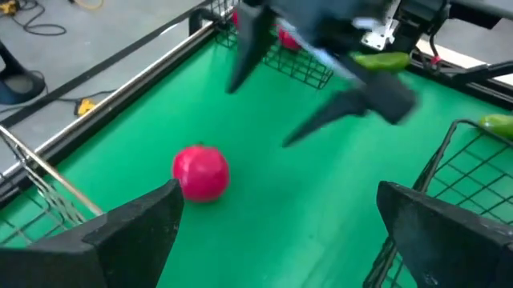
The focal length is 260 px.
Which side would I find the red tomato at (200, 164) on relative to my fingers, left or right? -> left
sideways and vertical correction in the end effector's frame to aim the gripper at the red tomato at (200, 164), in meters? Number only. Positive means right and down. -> [-0.075, 0.060]
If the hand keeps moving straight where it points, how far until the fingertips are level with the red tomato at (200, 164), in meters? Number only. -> 0.165
